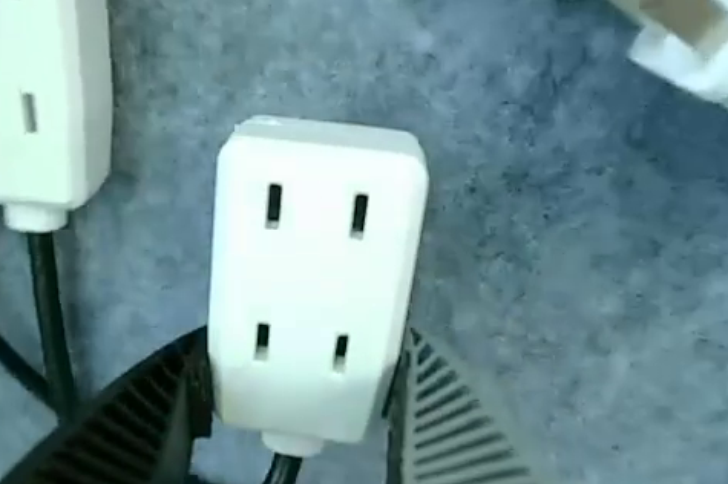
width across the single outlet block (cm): 3.2
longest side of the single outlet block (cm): 6.0
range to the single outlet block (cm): 10.9
